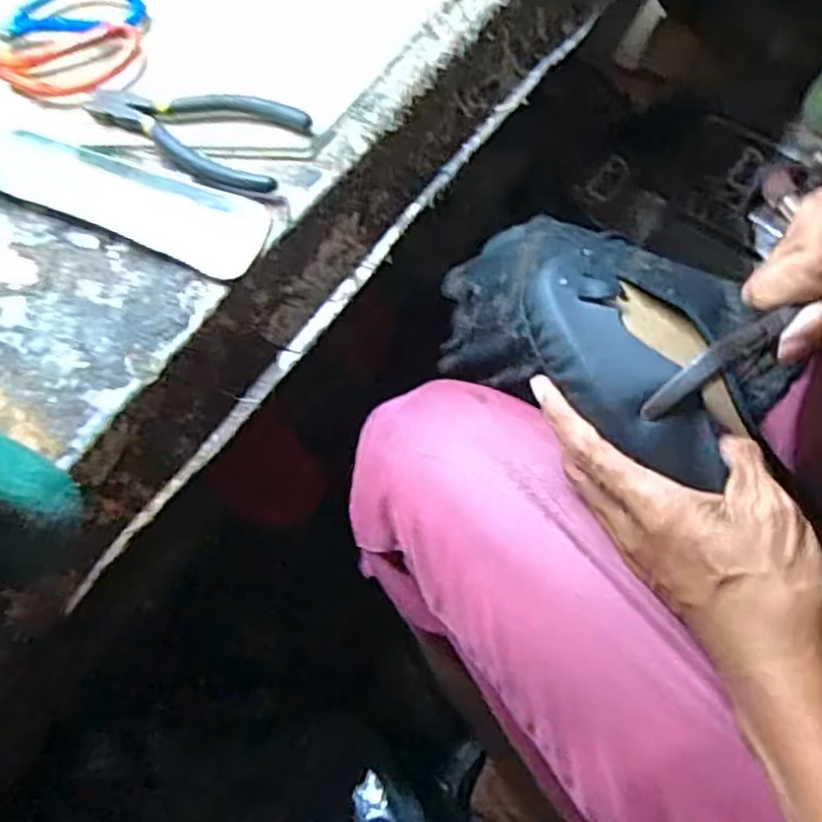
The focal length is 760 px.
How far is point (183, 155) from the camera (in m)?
0.472
